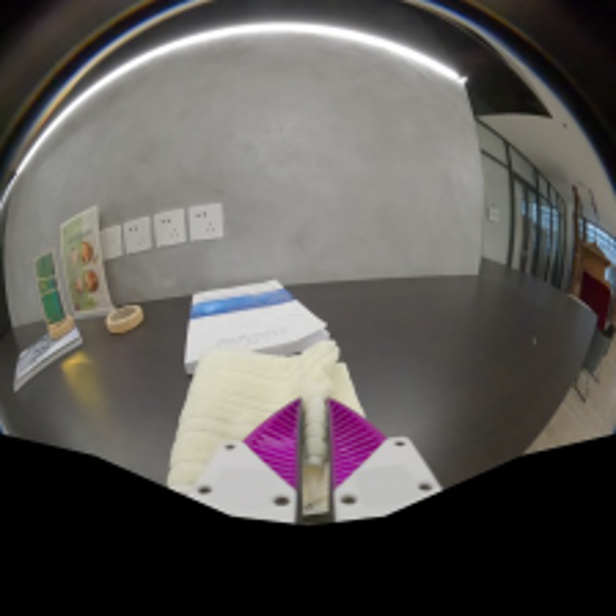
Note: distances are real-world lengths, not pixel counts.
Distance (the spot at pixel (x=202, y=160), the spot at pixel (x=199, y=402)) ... 56.4 centimetres.
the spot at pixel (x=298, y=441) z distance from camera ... 10.2 centimetres.
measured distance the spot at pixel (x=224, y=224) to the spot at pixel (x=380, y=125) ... 52.9 centimetres.
